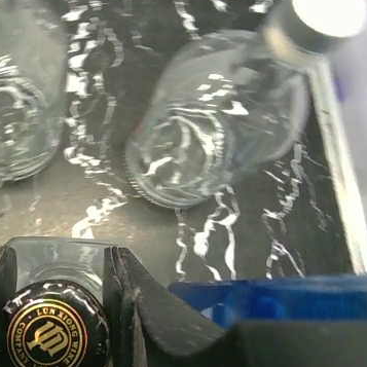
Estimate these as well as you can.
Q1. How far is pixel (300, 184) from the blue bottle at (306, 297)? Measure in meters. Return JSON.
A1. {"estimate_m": 0.261}

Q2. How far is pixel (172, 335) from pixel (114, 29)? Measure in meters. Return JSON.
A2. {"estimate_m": 0.403}

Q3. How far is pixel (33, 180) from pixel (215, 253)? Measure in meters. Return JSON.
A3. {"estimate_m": 0.174}

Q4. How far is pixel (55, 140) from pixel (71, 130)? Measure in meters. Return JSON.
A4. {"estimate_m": 0.061}

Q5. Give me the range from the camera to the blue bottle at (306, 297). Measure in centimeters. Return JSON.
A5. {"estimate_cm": 20.1}

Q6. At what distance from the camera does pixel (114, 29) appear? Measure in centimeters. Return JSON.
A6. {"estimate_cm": 43.1}

